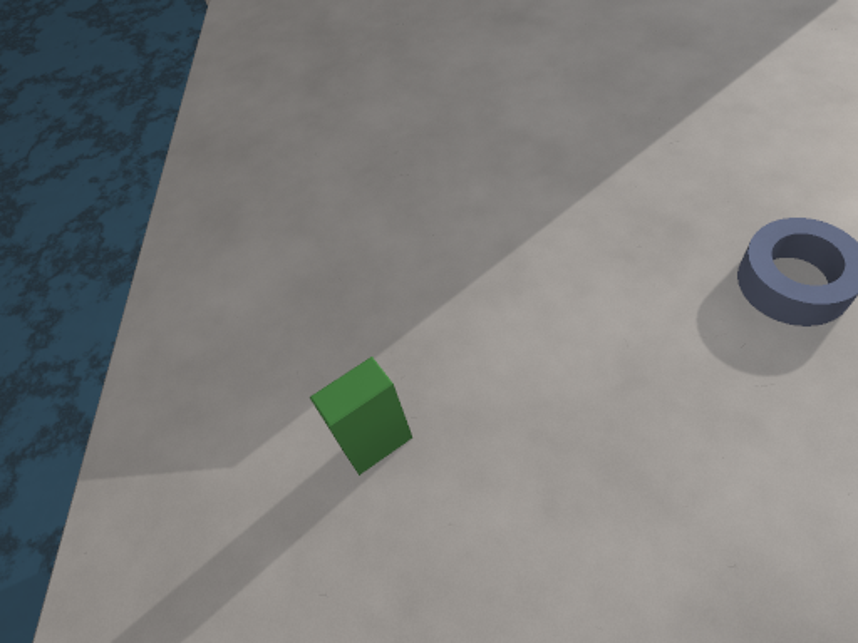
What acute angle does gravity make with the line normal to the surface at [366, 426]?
90°.
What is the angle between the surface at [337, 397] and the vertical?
90°.
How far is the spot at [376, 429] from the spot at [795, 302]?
20.2 centimetres.
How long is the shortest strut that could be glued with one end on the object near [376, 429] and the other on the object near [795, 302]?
18.1 centimetres.
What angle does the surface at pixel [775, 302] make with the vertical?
1°.
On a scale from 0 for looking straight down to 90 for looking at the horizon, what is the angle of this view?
34°.
